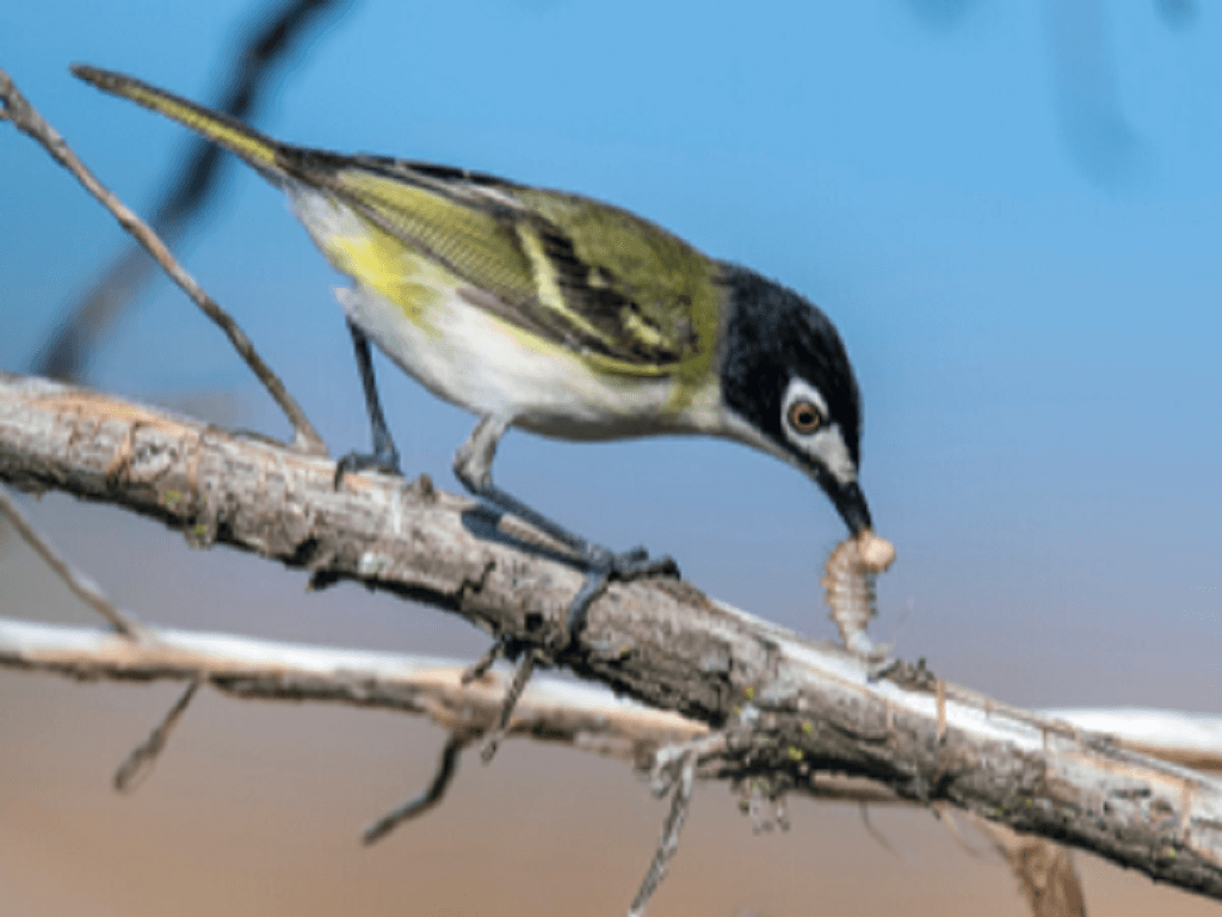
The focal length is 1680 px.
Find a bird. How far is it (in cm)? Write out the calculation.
Position in the image: (555, 321)
Opposite edges: (72, 71), (855, 456)
Span in the image = √((855 - 72)² + (456 - 71)²) = 873 px
True span ≈ 10.8 cm
Depth = focal length · true span / span in the image = 1680 · 10.8 / 873 = 20.8 cm
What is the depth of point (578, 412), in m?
0.203
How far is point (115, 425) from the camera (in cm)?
18.7
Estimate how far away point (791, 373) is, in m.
0.208
